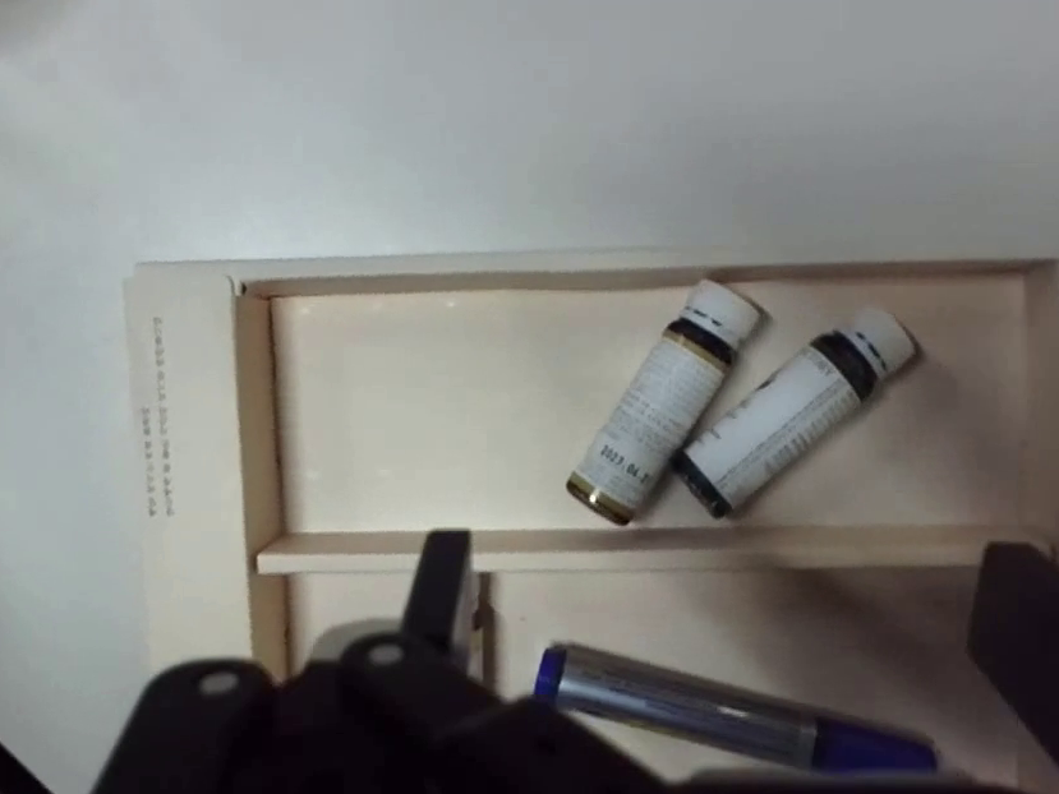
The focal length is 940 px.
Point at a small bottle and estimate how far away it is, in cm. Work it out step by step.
Location: (676, 384)
Opposite edges: (594, 511), (733, 293)
Size in pixels = sqrt((733 - 594)^2 + (511 - 293)^2) = 259 px
True size ≈ 7.7 cm
Distance = focal length * true size / size in pixels = 940 * 7.7 / 259 = 27.9 cm
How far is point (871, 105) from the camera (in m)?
0.29
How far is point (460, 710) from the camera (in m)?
0.10
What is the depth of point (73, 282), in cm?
31.8
